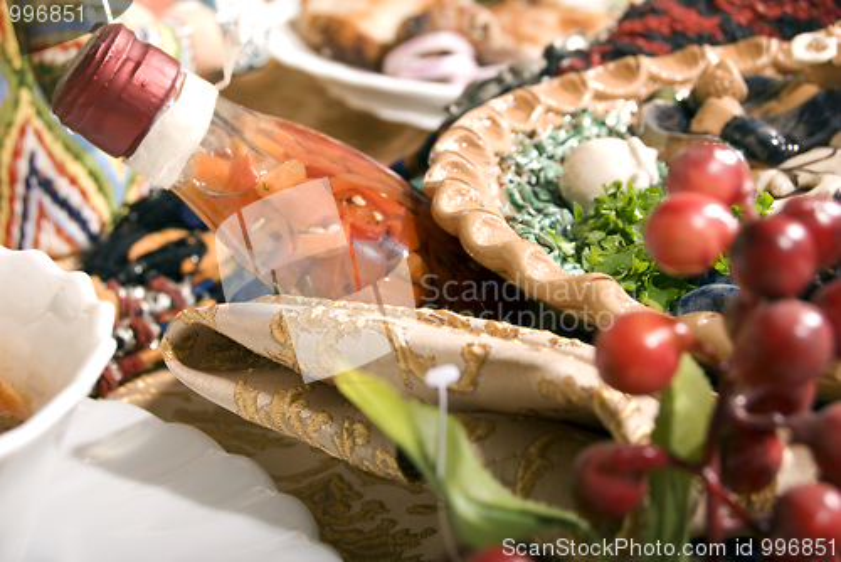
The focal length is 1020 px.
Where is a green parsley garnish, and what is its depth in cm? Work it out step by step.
Position in the image: (623, 244)
Endpoints: (596, 197), (666, 310)
Size in the image = sqrt((666 - 596)^2 + (310 - 197)^2) = 133 px
Real size ≈ 5.2 cm
Distance from the camera = focal length * real size / size in the image = 1020 * 5.2 / 133 = 39.9 cm
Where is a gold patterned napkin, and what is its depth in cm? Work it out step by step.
Position in the image: (399, 347)
Endpoints: (167, 337), (798, 468)
Size in the image = sqrt((798 - 167)^2 + (468 - 337)^2) = 644 px
Real size ≈ 20.4 cm
Distance from the camera = focal length * real size / size in the image = 1020 * 20.4 / 644 = 32.3 cm
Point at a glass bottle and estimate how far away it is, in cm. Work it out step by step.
Position in the image: (268, 185)
Endpoints: (69, 68), (497, 317)
Size in the image = sqrt((497 - 69)^2 + (317 - 68)^2) = 495 px
Real size ≈ 18.9 cm
Distance from the camera = focal length * real size / size in the image = 1020 * 18.9 / 495 = 38.9 cm
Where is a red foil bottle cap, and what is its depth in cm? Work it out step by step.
Position in the image: (115, 90)
Endpoints: (84, 137), (143, 42)
Size in the image = sqrt((143 - 84)^2 + (137 - 42)^2) = 112 px
Real size ≈ 3.9 cm
Distance from the camera = focal length * real size / size in the image = 1020 * 3.9 / 112 = 35.5 cm
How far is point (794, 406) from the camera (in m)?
0.25
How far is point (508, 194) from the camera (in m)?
0.43
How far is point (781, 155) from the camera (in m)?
0.43
